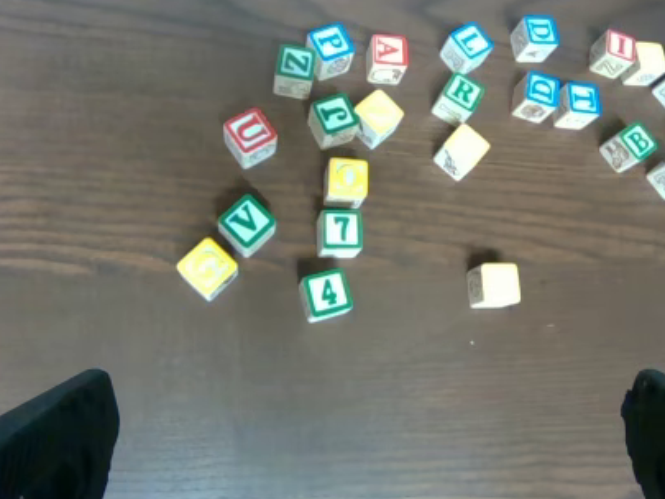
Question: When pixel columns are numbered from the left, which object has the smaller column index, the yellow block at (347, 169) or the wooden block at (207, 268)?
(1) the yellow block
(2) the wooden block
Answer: 2

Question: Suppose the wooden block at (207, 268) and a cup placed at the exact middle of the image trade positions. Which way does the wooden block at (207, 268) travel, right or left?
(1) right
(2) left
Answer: 1

